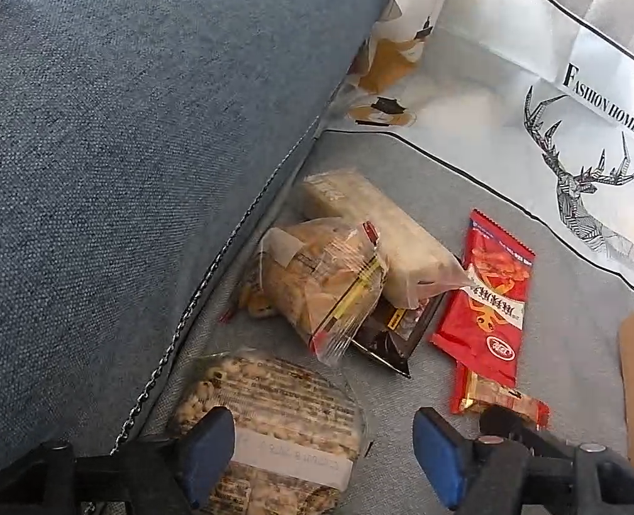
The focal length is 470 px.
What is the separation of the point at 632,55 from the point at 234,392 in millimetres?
560

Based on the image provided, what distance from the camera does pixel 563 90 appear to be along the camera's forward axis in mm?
460

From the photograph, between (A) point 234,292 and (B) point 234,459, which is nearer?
(B) point 234,459

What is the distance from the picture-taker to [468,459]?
0.096 metres

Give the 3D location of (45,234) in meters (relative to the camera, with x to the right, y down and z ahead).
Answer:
(-0.059, -0.006, 0.089)

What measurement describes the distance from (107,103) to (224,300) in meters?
0.151

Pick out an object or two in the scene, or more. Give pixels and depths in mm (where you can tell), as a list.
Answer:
- pale wrapped bar [378, 226]
- deer-print cloth [585, 91]: 462 mm
- round nut cake [271, 418]: 186 mm
- grey sofa seat [573, 336]: 319 mm
- long red snack packet [494, 295]: 305 mm

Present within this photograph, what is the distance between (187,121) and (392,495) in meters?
0.187

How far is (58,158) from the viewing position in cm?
9.4

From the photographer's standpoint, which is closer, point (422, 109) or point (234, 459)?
point (234, 459)

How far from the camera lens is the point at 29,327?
0.084 metres

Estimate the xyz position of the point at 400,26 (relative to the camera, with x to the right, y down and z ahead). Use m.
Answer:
(0.074, -0.210, 0.382)

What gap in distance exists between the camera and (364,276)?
0.223 metres

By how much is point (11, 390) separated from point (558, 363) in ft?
1.061

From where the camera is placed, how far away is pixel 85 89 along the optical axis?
0.103m

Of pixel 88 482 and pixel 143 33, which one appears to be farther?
pixel 143 33

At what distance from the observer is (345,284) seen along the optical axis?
0.220 metres

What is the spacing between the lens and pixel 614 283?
0.385m
